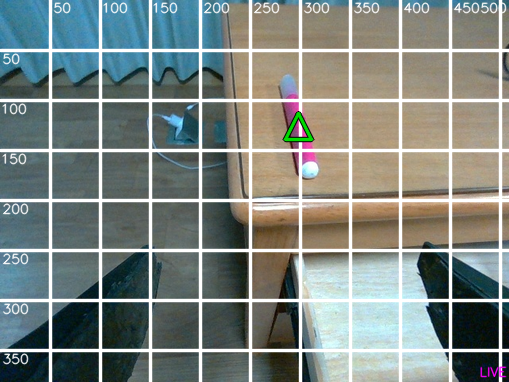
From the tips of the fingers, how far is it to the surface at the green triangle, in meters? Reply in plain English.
Distance from the fingertips to the surface at the green triangle: 0.184 m.
